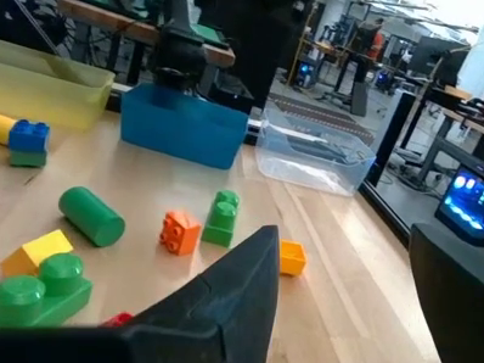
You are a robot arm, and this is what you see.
Judging by the image, how wide do you think the small orange brick near column 180, row 234 is, in centimeters? Digits only.
3.5
Which lies at a shorter distance from the camera: the small orange brick near column 180, row 234 or the green block near column 39, row 301?
green block
Say how far the small orange brick near column 180, row 234 is from the green block near column 39, row 301. (in centimeters) Digits only.
14.0
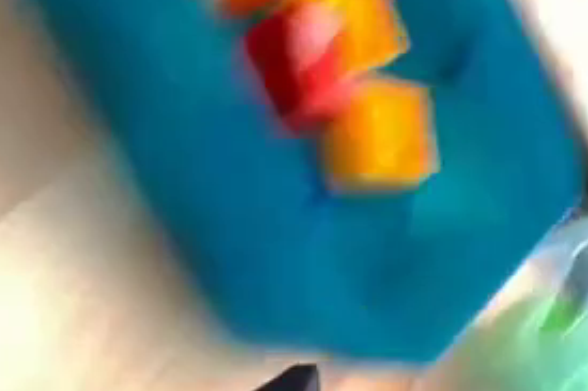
Judging by the image, how wide do you think the orange cube near column 381, row 137 is, in centimeters? Digits only.
3.8
Say how far the orange cube near column 381, row 137 is from the red two-stud block near column 296, row 45. (in centimeters) Digits only.
3.8
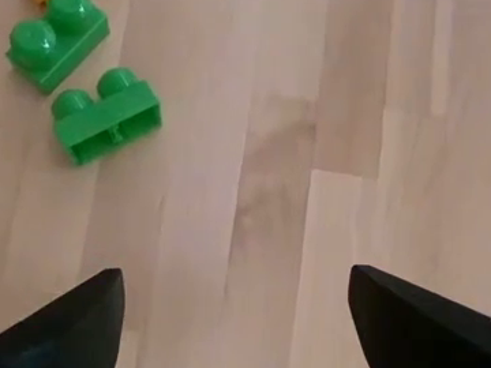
Judging by the image, how wide do you think the green brick near column 52, row 41 is, in centimeters? Digits only.
3.8
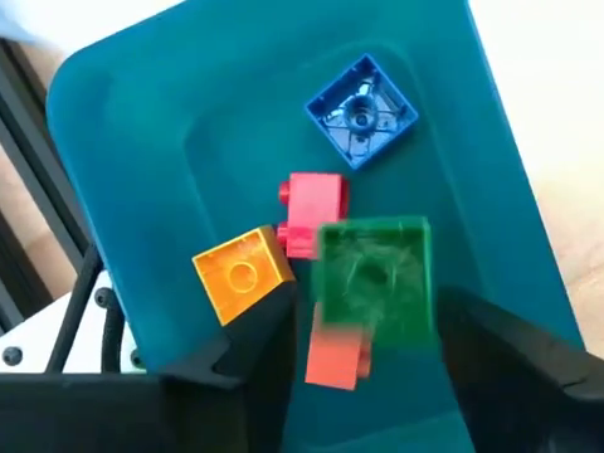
Judging by the image, how wide do you think the blue block near column 363, row 113 is, in centimeters? Digits only.
3.2
